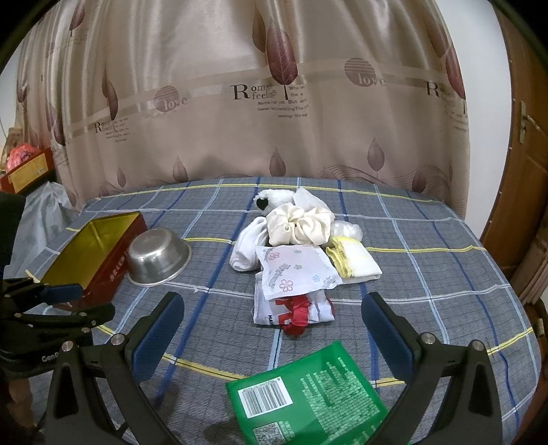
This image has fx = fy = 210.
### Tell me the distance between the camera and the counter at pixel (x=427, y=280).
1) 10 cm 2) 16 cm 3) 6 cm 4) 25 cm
4

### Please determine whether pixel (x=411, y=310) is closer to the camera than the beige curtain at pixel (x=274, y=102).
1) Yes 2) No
1

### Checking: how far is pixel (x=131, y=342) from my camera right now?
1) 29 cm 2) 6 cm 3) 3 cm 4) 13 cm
2

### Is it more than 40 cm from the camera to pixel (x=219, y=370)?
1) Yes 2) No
2

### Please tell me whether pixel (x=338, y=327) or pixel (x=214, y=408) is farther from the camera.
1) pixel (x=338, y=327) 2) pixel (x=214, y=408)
1

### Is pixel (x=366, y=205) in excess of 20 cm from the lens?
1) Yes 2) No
1

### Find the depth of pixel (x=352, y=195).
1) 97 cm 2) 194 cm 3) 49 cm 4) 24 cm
3

